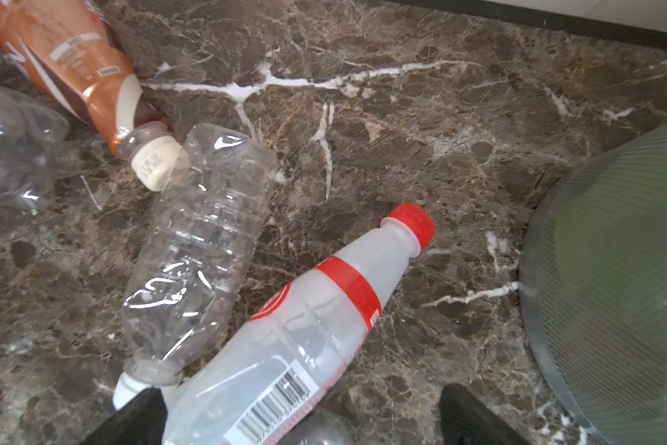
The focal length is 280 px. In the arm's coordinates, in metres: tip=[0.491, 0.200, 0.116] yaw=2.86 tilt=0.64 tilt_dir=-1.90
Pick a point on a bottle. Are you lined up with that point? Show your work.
Bottle: pixel (241, 403)
Where the gripper would land if lowered vertically: (296, 367)
Error right in the picture ≈ -0.026 m
Error up in the picture ≈ -0.014 m
Picture right, in the arm's axes = (cos(yaw), sin(yaw)) = (cos(2.86), sin(2.86)) = (-0.961, 0.278)
Picture up, in the arm's axes = (-sin(yaw), cos(yaw)) = (-0.278, -0.961)
Move = error right * picture right + error up * picture up = -0.026 * (-0.961, 0.278) + (-0.014) * (-0.278, -0.961) = (0.029, 0.006) m
Goal = tip + move = (0.491, 0.200) + (0.029, 0.006) = (0.520, 0.206) m
Length of the move = sqrt(0.029^2 + 0.006^2) = 0.030 m
Lined up (within 0.02 m)? 0.030 >= 0.02, so no
